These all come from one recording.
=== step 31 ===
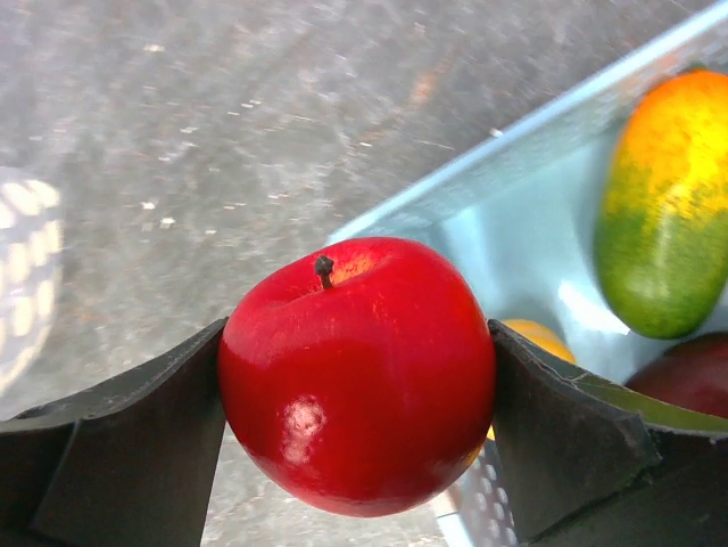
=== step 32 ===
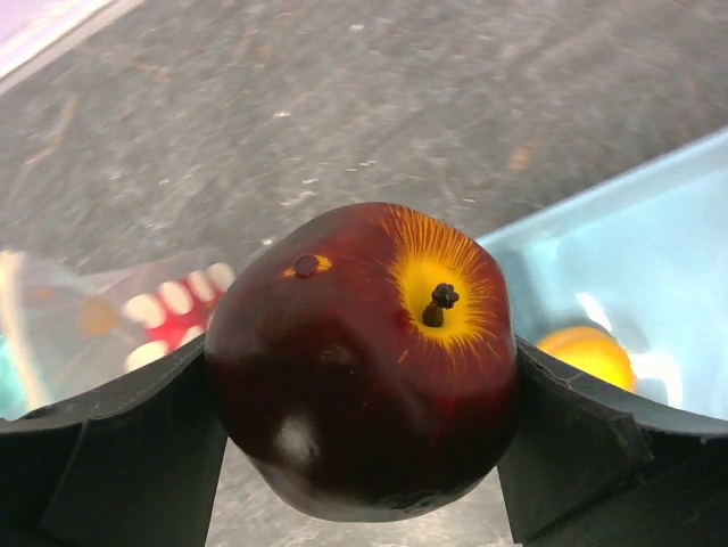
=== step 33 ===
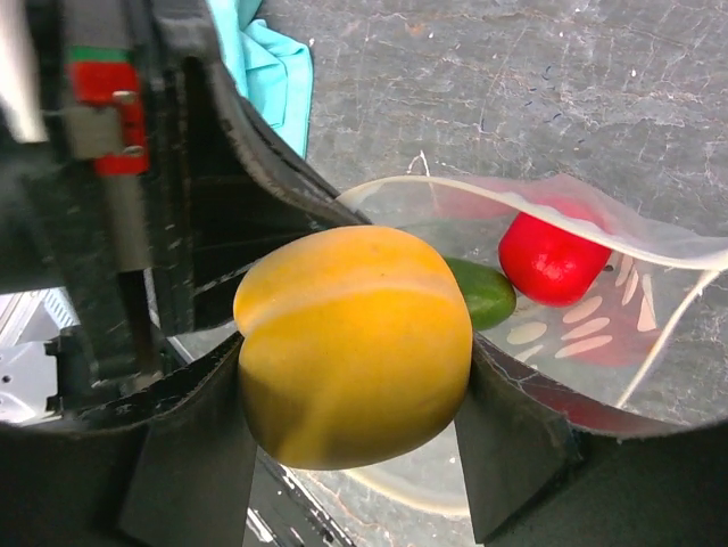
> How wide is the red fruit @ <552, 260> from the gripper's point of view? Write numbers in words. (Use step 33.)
three inches
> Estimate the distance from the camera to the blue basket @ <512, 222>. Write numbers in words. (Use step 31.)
ten inches
